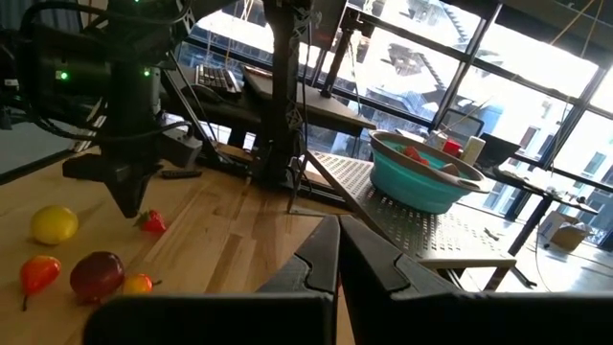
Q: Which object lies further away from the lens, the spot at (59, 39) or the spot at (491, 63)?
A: the spot at (491, 63)
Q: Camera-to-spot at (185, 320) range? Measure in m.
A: 0.03 m
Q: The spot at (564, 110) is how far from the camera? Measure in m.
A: 3.40 m
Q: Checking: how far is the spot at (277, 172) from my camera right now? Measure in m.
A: 0.71 m
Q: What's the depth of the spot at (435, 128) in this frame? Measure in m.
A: 3.44 m
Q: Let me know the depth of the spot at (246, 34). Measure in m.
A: 3.22 m
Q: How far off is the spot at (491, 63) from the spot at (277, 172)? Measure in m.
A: 3.45 m
